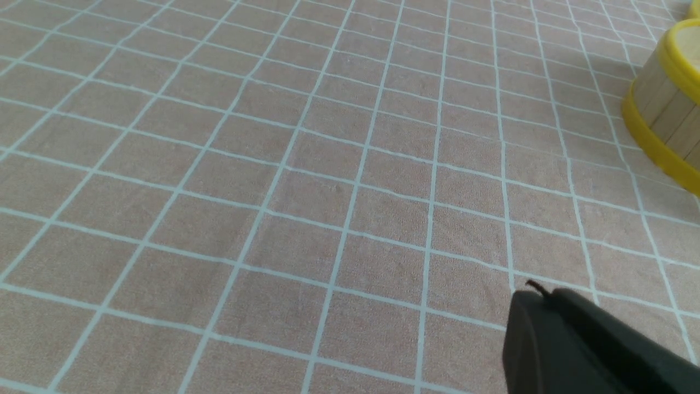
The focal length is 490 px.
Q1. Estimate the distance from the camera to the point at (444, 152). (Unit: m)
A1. 0.351

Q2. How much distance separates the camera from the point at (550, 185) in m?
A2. 0.349

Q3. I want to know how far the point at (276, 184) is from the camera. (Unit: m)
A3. 0.293

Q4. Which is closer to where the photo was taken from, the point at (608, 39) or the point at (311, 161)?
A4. point at (311, 161)

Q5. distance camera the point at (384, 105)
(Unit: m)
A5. 0.382

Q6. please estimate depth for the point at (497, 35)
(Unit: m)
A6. 0.520

